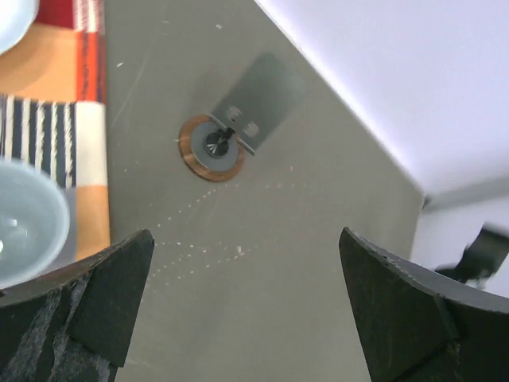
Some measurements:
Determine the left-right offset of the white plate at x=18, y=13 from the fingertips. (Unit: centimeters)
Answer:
Left by 22.1 centimeters.
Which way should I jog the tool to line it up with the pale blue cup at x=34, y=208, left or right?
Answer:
Left.
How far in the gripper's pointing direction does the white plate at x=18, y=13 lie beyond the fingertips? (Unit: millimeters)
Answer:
242 millimeters.
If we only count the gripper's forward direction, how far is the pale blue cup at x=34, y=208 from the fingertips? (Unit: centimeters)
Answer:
7.0 centimeters.
